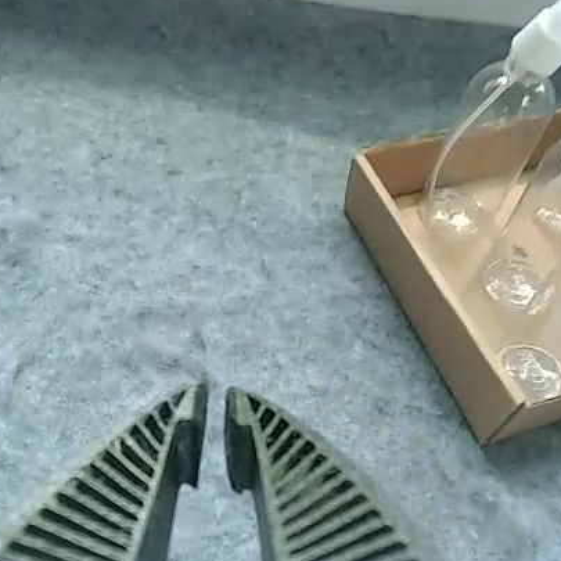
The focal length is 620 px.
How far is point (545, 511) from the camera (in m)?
0.263
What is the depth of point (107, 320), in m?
0.302
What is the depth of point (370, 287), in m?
0.326
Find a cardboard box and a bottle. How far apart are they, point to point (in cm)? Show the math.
Cardboard box: pixel (388, 173), depth ~ 34.8 cm
Bottle: pixel (511, 94), depth ~ 28.7 cm
Offset in the image plane ~ 5.1 cm
Depth offset = 34.8 - 28.7 = 6.1 cm
Distance = sqrt(offset in the image plane**2 + depth offset**2) = sqrt(5.1**2 + 6.1**2) = 8.0 cm
